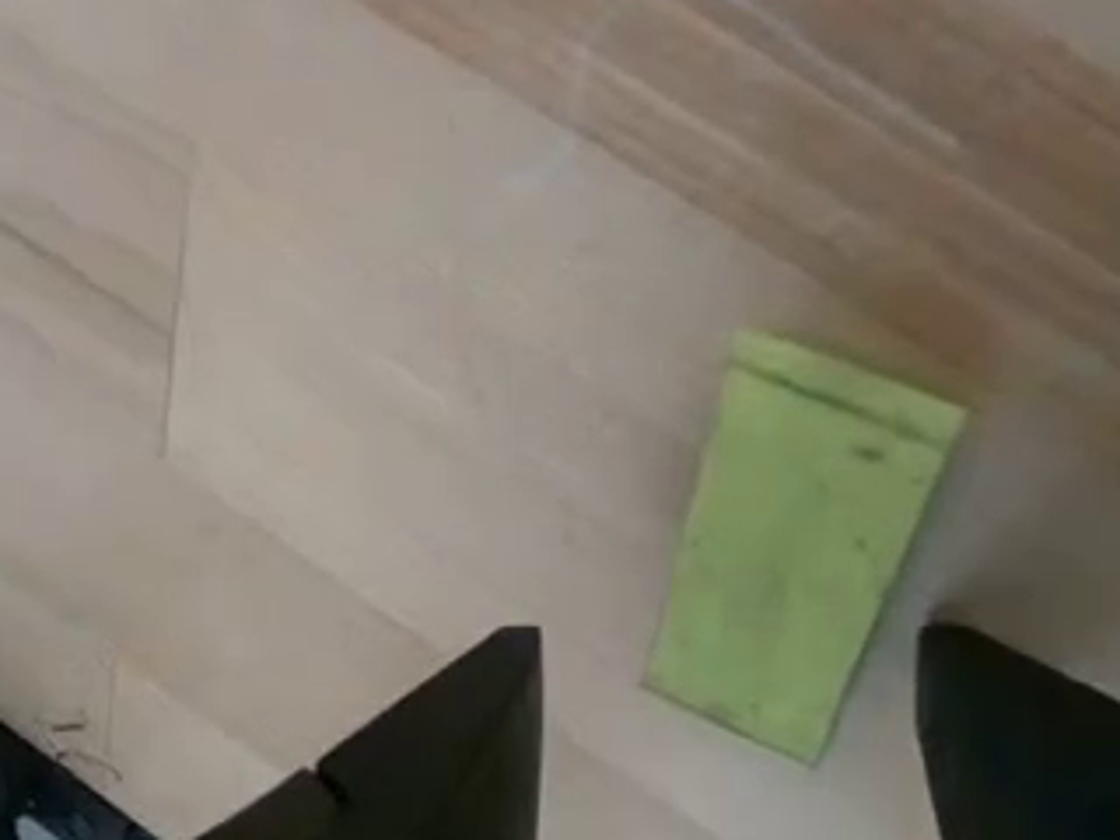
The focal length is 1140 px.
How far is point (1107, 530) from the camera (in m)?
0.094
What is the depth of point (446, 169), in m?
0.106
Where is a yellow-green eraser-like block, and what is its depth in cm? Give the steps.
Pixel: (831, 449)
Edge pixels: (692, 508), (890, 587)
Size in pixels = √((890 − 692)² + (587 − 508)²) = 213 px
Physical size ≈ 2.0 cm
Distance = focal length × physical size ÷ size in pixels = 1140 × 2.0 ÷ 213 = 10.7 cm
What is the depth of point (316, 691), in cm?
15.9
